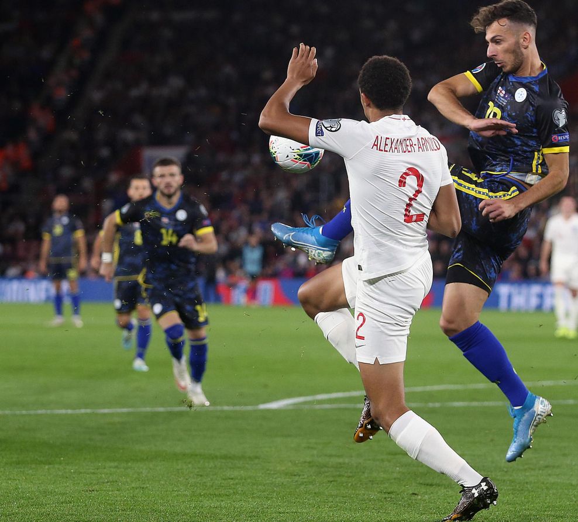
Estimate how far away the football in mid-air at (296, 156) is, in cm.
1069.5
